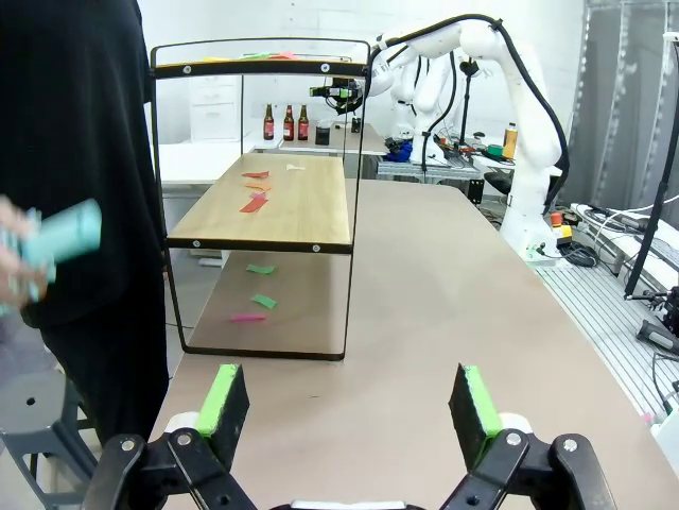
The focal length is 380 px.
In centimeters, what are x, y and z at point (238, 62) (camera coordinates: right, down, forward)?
(-9.6, -18.0, 30.8)

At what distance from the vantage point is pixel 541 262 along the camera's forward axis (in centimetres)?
104.3

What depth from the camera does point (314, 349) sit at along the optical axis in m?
0.49

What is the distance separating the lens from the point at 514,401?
1.374 ft

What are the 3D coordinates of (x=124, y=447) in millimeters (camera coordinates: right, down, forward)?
(-60, 51, 85)

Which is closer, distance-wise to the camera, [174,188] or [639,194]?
[174,188]

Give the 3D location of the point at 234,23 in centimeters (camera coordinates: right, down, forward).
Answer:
(-88.4, -191.8, 261.5)

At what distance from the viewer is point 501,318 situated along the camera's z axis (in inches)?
22.54

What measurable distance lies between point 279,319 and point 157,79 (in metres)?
0.35

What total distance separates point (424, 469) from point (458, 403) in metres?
0.26

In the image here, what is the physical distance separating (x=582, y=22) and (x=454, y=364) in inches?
164.50

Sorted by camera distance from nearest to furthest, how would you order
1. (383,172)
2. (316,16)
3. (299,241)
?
(299,241)
(383,172)
(316,16)

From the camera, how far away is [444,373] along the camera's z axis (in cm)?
45.9

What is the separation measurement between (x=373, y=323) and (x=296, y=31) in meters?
2.94

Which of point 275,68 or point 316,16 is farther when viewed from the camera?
point 316,16

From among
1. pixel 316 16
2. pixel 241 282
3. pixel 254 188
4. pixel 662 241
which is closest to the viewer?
pixel 254 188

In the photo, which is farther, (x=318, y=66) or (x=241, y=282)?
(x=241, y=282)

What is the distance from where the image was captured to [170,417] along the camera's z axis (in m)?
0.36

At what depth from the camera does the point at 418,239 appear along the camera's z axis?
2.657ft

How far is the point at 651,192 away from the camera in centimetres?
252.0

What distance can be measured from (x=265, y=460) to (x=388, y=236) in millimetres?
565

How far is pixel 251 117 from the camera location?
2.65 m

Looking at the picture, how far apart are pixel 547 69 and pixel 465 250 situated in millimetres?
3515
